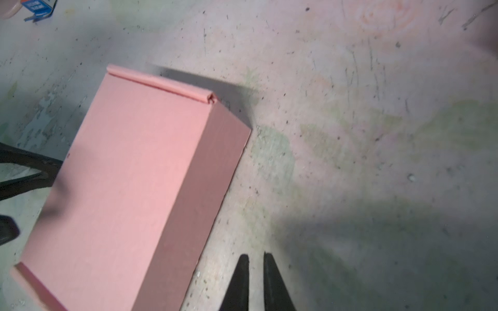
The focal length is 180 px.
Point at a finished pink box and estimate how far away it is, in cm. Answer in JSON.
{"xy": [118, 238], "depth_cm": 10.6}
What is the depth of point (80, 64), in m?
0.22
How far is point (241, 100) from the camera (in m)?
0.15
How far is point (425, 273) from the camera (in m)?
0.10
